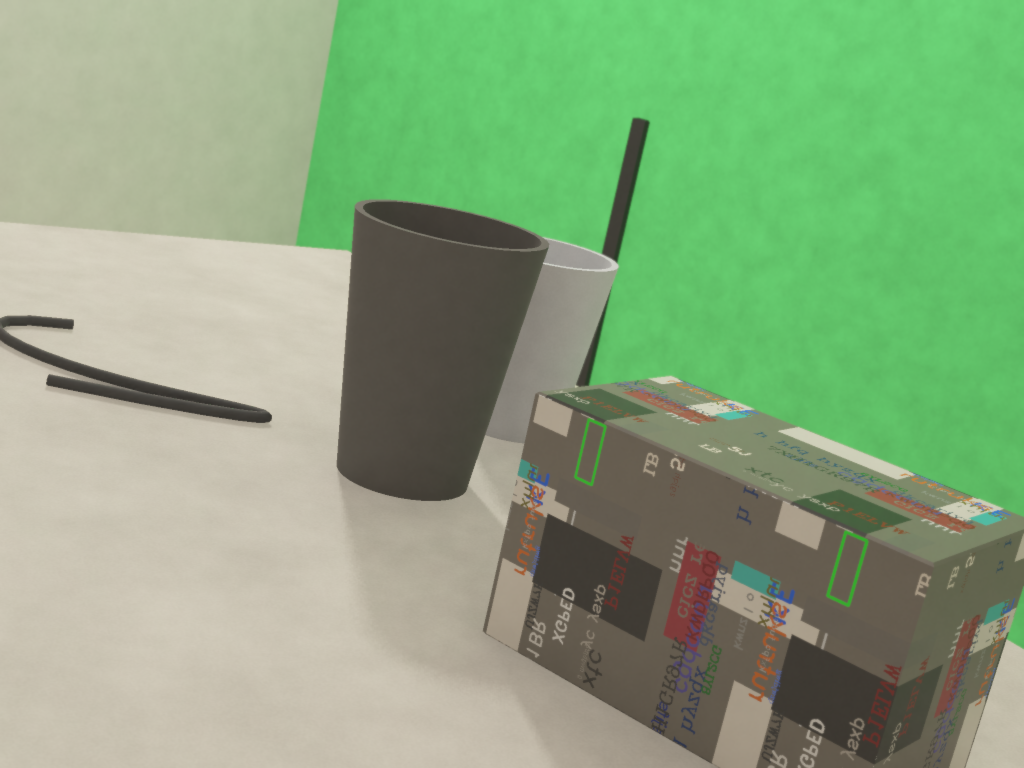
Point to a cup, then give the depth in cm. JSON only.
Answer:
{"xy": [428, 342], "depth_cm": 55.0}

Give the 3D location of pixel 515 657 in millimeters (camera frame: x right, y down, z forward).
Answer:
(1, 82, 463)

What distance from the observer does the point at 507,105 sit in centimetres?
365.4

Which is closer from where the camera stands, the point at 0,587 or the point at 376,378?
the point at 0,587

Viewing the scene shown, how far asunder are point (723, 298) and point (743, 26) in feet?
1.880

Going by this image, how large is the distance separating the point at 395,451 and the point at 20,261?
320 millimetres

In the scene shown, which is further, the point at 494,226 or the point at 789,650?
the point at 494,226

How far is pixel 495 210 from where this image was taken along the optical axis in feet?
12.140

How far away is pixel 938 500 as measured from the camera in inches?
16.96

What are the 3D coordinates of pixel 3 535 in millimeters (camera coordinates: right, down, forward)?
(-156, 46, 470)

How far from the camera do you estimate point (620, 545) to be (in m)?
0.437

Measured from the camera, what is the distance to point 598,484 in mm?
441

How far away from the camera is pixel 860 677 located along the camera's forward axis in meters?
0.391

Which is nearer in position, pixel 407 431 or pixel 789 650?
pixel 789 650

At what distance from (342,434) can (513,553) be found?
5.47 inches

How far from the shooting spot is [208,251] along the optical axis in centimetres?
90.5

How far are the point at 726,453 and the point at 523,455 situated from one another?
0.063 metres

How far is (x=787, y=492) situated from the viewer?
408 mm
